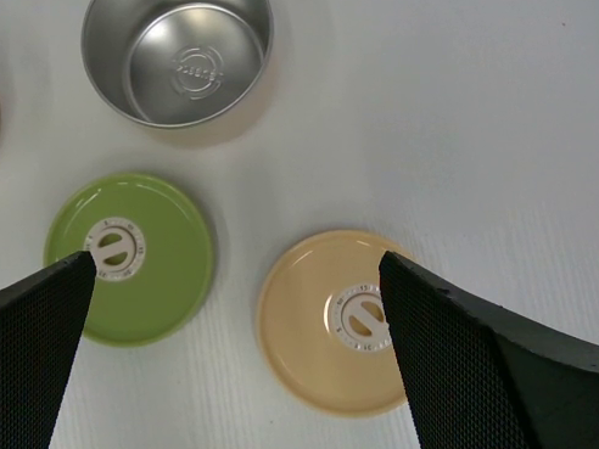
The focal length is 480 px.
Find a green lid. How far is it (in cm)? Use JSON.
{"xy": [145, 234], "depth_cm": 31.9}
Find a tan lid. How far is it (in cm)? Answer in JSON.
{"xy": [324, 340], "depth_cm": 30.1}
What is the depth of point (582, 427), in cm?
6.2
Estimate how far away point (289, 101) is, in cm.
33.0
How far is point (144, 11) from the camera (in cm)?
32.4
